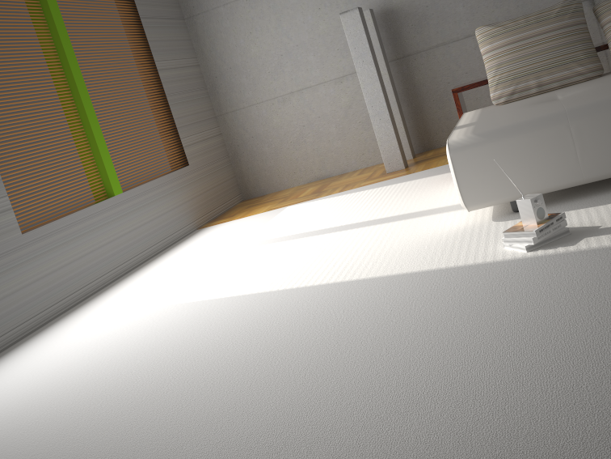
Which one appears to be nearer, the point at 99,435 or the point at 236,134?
the point at 99,435

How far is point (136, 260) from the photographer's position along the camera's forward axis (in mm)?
6472

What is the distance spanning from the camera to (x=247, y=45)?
8359mm

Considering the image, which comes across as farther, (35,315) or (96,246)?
(96,246)

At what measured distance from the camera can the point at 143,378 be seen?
132 inches

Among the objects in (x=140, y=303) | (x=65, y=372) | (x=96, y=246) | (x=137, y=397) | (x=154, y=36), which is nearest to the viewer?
(x=137, y=397)

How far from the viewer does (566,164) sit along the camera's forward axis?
3914 mm

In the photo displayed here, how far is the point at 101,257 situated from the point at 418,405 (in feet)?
14.1

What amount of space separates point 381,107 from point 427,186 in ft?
5.18

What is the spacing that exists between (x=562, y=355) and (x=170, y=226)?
5.36m

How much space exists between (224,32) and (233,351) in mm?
5893

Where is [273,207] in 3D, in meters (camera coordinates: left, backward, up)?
(0.33, -7.48, 0.23)

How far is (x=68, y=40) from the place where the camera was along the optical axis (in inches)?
245

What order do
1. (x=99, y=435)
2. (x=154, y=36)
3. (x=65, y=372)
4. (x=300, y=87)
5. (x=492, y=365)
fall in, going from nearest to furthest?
(x=492, y=365)
(x=99, y=435)
(x=65, y=372)
(x=154, y=36)
(x=300, y=87)

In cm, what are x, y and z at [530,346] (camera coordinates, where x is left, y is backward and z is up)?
(-75, -239, -39)

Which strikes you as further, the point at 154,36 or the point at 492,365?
the point at 154,36

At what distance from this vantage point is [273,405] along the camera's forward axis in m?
2.59

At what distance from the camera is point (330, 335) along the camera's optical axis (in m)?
3.11

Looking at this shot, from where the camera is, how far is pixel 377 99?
7150mm

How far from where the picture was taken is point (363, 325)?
3.11 m

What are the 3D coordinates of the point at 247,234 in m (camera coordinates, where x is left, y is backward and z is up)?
(0.51, -6.34, -0.04)

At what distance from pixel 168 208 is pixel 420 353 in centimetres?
494

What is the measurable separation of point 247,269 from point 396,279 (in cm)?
158
